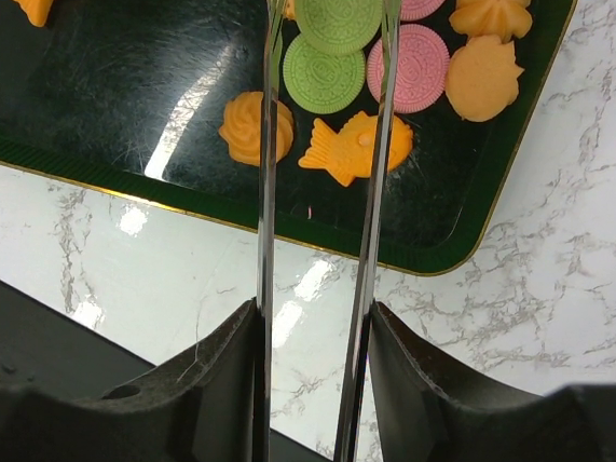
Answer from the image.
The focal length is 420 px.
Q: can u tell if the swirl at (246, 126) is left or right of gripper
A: Left, that's it.
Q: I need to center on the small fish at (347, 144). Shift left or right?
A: right
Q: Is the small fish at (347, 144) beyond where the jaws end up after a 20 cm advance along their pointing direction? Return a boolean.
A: False
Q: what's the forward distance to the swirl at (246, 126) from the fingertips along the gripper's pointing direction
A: 12.1 cm more.
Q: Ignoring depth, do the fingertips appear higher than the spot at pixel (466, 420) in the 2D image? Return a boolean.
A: True.
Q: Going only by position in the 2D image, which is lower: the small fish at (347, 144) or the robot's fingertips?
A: The robot's fingertips are lower in the 2D image.
